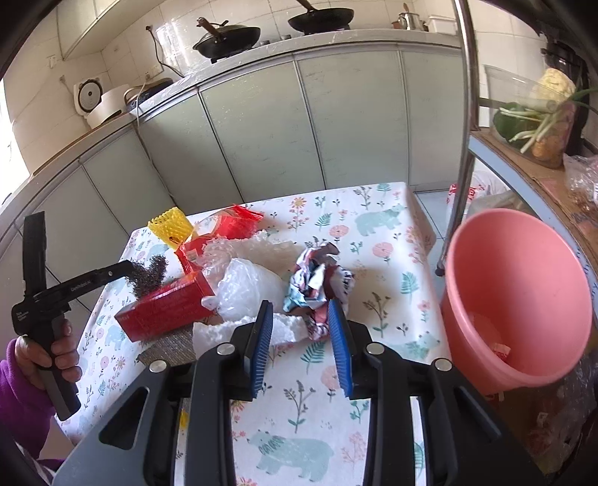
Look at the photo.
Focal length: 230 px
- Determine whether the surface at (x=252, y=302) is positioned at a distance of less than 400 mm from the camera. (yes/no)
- yes
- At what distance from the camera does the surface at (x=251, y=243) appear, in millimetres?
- ~234 mm
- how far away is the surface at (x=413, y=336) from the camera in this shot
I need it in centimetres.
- ~16.3 cm
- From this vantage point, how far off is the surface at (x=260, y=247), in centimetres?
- ~23.5 cm
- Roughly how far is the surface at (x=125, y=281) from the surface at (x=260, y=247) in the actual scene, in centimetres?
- ~28.1 cm
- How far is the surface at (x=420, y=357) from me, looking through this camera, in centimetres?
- ~14.7 cm
